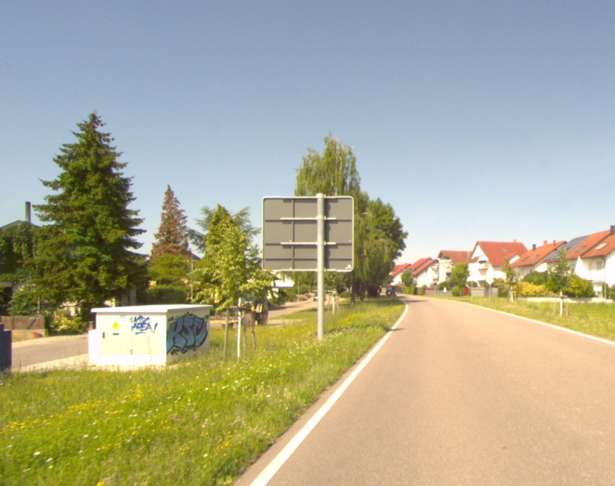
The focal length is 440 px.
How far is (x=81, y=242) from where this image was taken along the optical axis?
31464mm

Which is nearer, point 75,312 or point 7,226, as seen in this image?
point 75,312

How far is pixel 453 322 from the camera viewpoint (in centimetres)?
2058

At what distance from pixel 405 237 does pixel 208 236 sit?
73.1 feet

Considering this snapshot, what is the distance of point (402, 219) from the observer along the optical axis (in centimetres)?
5412

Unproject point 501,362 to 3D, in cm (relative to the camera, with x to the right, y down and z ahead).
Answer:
(428, 262, 888)

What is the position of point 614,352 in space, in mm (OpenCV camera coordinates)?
(7425, 2604, 9038)

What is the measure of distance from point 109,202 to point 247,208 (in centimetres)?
2399

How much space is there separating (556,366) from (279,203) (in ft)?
33.7

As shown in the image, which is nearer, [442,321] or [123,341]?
[123,341]

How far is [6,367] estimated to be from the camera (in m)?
13.7

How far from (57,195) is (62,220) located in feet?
6.16

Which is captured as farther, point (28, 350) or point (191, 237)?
point (191, 237)

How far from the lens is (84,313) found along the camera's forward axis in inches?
1268

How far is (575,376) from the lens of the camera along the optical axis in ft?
22.6

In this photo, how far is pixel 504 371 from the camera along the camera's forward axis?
7821 millimetres

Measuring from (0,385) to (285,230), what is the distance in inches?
321

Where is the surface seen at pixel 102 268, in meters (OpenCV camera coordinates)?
(-11.53, 1.73, 30.73)

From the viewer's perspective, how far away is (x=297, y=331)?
2191 centimetres

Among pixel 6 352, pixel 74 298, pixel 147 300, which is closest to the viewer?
pixel 6 352

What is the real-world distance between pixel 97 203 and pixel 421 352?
26826 mm

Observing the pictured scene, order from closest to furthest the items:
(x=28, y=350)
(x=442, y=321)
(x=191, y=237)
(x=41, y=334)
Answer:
(x=442, y=321) < (x=28, y=350) < (x=41, y=334) < (x=191, y=237)

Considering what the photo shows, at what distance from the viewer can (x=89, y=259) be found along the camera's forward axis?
31120 millimetres
